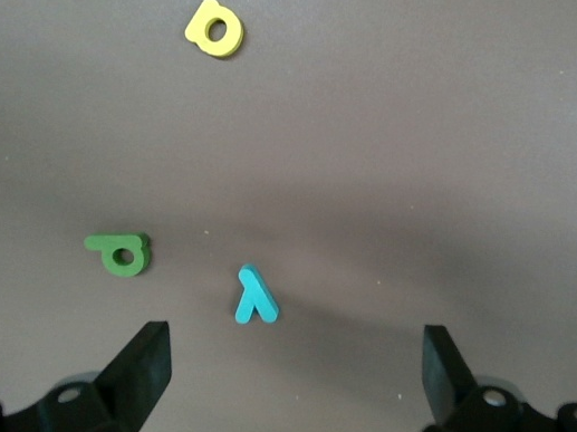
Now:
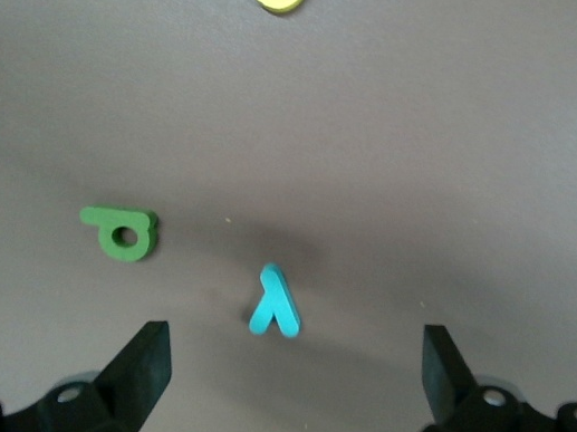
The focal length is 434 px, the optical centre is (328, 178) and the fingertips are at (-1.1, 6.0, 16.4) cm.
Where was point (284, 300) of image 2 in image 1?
[262, 293]
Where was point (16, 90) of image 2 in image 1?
[19, 148]
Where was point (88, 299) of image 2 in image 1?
[99, 312]
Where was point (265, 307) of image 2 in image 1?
[246, 301]
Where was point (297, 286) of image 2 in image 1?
[272, 280]
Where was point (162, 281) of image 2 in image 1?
[158, 289]
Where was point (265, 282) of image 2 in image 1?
[243, 281]
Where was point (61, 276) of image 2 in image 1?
[75, 295]
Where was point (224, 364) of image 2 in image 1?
[219, 352]
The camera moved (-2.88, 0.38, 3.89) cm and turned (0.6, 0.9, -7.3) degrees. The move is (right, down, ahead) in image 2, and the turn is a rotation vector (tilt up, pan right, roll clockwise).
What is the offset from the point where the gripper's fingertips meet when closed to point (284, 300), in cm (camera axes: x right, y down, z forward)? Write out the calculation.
Match in image 1: (262, 293)
Lens distortion: small
With the camera's turn undone = (262, 293) rotated by (-0.6, -0.9, 7.3) degrees = (240, 288)
Disparity in x = 240 − 284 = -44 px
Pixels from centre = 240 − 328 = -88 px
Depth = (focal length × move right − pixels from centre × move ahead) ÷ disparity = (434 × (-2.88) − (-88) × 3.89) ÷ (-44) = (-1249.92 − (-342.32)) ÷ (-44) = -907.6 ÷ (-44) = 20.6 cm
Right of the camera = (x − centre x) × depth ÷ focal length = (284 − 328) × 20.6 ÷ 434 = -2.1 cm
Down from the camera = (y − centre y) × depth ÷ focal length = (300 − 178) × 20.6 ÷ 434 = 5.8 cm
Offset = (right, down, depth) − fingertips = (-2.1, 5.8, 20.6) − (-1.1, 6.0, 16.4) = (-1.0, -0.2, 4.2) cm
Between the fingers? no
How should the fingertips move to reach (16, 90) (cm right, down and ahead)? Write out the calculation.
Match in image 1: (19, 148)
Lens distortion: small
With the camera's turn undone = (19, 148) rotated by (-0.6, -0.9, 7.3) degrees = (15, 112)
Disparity in y = 112 − 90 = 22 px
Pixels from centre = 112 − 178 = -66 px
Depth = (focal length × move down − pixels from centre × move ahead) ÷ disparity = (434 × 0.38 − (-66) × 3.89) ÷ 22 = (164.92 − (-256.74)) ÷ 22 = 421.66 ÷ 22 = 19.2 cm
Right of the camera ≈ -14.0 cm
Down from the camera ≈ -3.9 cm
Offset = (right, down, depth) − fingertips = (-14.0, -3.9, 19.2) − (-1.1, 6.0, 16.4) = (-12.9, -9.9, 2.8) cm
Between the fingers? no
